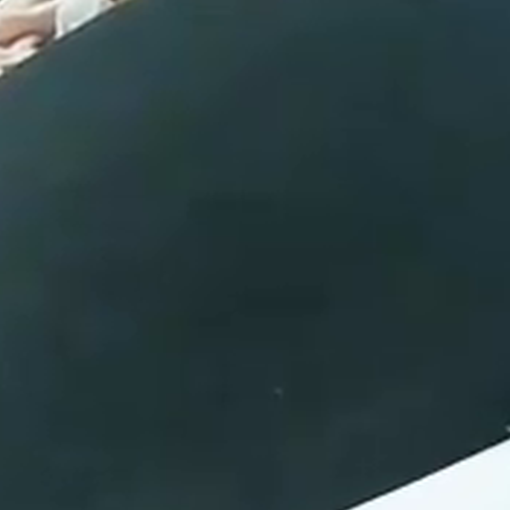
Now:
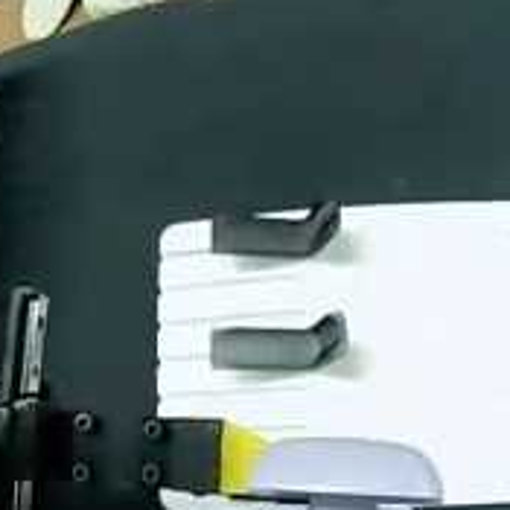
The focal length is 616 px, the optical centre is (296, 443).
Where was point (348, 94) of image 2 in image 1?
out of view
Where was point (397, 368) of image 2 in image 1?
out of view
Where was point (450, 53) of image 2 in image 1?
[52, 218]
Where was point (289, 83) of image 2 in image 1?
out of view
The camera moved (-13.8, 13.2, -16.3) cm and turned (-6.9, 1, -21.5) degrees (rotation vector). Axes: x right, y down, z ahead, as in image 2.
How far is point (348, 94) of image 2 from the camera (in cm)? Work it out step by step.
In image 1: out of view, so can't triangulate
Estimated depth ≈ 32.6 cm
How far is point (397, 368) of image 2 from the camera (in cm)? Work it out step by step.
In image 1: out of view, so can't triangulate
Estimated depth ≈ 30.5 cm
